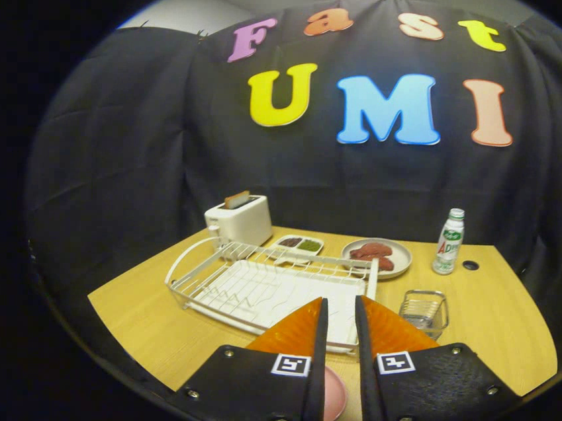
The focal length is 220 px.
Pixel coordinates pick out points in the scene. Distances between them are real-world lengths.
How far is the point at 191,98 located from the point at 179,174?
0.460 m

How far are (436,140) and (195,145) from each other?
105.4 cm

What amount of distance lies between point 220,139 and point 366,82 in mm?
676

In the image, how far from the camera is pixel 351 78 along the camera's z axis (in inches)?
23.76

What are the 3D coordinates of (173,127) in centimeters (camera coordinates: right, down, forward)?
(-56.3, -45.0, 90.7)

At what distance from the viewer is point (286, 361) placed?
0.216 feet

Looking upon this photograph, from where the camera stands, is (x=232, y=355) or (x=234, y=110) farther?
(x=234, y=110)

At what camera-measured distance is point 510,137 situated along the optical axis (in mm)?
368

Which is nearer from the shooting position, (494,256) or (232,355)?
(232,355)

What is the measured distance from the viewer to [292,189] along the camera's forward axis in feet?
2.748

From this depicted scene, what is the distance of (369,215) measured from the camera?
0.717 meters

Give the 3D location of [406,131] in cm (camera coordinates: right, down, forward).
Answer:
(38.7, -30.1, 57.1)

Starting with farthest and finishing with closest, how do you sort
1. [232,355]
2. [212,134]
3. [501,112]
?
[212,134] → [501,112] → [232,355]

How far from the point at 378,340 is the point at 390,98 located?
76.1cm

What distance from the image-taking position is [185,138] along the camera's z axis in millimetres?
996

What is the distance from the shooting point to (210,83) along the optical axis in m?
0.884

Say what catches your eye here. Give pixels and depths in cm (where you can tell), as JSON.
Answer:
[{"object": "two-part dish", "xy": [300, 245], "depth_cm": 69.6}, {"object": "pink plate", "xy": [335, 397]}, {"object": "small bottle", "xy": [449, 241], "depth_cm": 39.7}, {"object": "small clear basket", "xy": [424, 310]}, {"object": "wooden table", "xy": [507, 337]}, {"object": "white toaster", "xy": [239, 219], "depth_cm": 63.5}]

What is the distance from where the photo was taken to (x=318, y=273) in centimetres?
53.4
